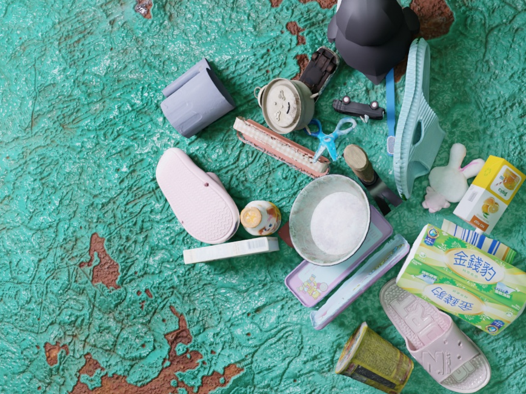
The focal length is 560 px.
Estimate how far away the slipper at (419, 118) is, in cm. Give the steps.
Opposite edges: (425, 40), (403, 198)
Real size across the line of sight ≈ 26.6 cm
Size in pixels = √((425 − 403)² + (198 − 40)²) = 160 px
Distance from the camera = focal length × real size / size in pixels = 560 × 26.6 / 160 = 93.1 cm
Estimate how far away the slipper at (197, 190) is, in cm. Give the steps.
Opposite edges: (164, 152), (227, 240)
Real size across the line of sight ≈ 19.2 cm
Size in pixels = √((227 − 164)² + (240 − 152)²) = 108 px
Distance from the camera = focal length × real size / size in pixels = 560 × 19.2 / 108 = 99.6 cm
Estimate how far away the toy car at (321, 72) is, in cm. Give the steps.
Opposite edges: (338, 56), (312, 97)
Real size across the line of sight ≈ 8.7 cm
Size in pixels = √((338 − 312)² + (97 − 56)²) = 49 px
Distance from the camera = focal length × real size / size in pixels = 560 × 8.7 / 49 = 99.4 cm
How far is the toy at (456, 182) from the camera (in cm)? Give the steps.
Opposite edges: (466, 150), (423, 207)
Real size across the line of sight ≈ 12.3 cm
Size in pixels = √((466 − 423)² + (207 − 150)²) = 71 px
Distance from the camera = focal length × real size / size in pixels = 560 × 12.3 / 71 = 97.0 cm
